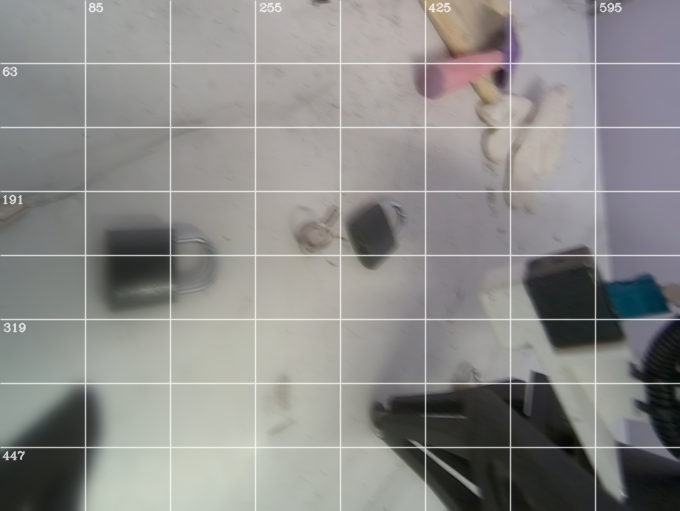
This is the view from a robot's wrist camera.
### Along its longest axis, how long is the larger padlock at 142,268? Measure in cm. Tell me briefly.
Lengthwise, the larger padlock at 142,268 comes in at around 5.1 cm.

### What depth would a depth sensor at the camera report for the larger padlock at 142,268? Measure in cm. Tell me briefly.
The larger padlock at 142,268 has a depth from the camera of 15.8 cm.

